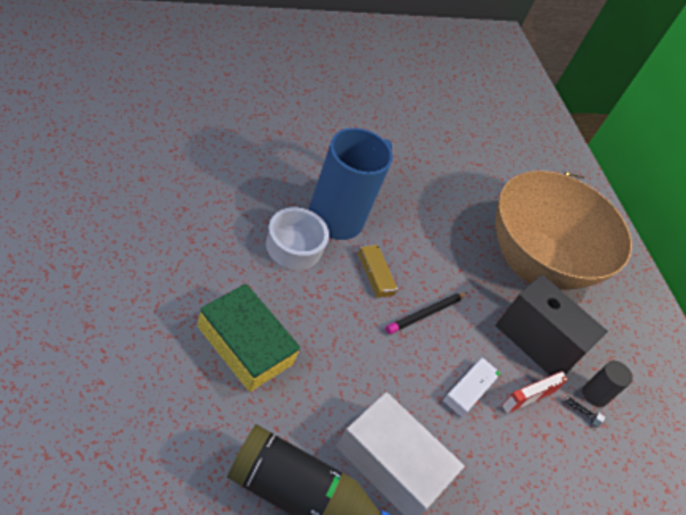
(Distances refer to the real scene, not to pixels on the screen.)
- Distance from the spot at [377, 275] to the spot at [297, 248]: 9 cm
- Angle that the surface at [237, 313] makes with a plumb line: 90 degrees
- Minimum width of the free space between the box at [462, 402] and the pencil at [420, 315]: 7 cm
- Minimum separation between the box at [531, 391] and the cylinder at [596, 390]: 3 cm
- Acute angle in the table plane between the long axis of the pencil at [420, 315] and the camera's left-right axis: 35 degrees
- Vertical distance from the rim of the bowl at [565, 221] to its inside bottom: 7 cm
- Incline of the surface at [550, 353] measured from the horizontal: 90 degrees
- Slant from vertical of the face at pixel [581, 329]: 90 degrees
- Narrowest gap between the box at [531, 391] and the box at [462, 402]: 2 cm
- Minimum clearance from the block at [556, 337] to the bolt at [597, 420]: 2 cm
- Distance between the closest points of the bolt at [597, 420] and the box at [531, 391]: 1 cm
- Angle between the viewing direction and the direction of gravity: 40 degrees
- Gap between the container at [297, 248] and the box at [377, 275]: 4 cm
